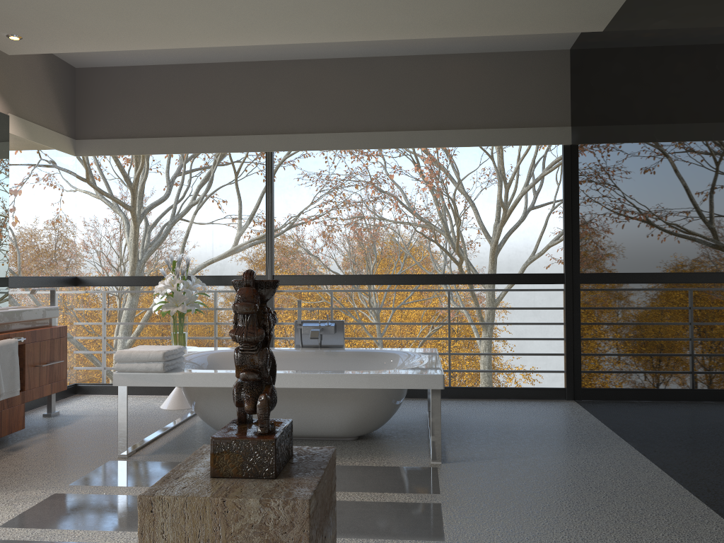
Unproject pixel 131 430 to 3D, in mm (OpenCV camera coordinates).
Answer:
(-1613, 1153, 4381)

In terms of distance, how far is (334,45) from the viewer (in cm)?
525

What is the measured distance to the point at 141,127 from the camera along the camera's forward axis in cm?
570

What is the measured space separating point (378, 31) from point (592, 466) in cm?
313

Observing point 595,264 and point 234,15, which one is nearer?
point 234,15

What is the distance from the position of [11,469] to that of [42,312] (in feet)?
4.46

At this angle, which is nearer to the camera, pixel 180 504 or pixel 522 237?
pixel 180 504

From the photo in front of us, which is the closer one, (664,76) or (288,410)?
(664,76)

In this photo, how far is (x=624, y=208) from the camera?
3.99m

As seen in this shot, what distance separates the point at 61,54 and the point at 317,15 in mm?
2634

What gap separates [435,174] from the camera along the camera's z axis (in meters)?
15.1

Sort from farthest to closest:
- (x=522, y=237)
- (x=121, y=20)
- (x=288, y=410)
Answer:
1. (x=522, y=237)
2. (x=121, y=20)
3. (x=288, y=410)

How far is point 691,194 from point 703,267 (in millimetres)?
373

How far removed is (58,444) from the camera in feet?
13.2

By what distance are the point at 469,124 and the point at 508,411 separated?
7.98ft

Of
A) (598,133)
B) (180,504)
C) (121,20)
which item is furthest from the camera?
(598,133)

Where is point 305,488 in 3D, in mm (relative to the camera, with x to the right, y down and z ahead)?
(-97, 383, 1074)

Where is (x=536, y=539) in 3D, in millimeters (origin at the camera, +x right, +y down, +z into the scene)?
(702, 1102, 2517)

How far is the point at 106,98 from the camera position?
226 inches

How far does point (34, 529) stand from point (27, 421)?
7.54 feet

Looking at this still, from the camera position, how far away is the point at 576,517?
274 centimetres

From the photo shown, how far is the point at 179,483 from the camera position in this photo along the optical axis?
43.4 inches

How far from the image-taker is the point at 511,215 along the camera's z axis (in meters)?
7.37
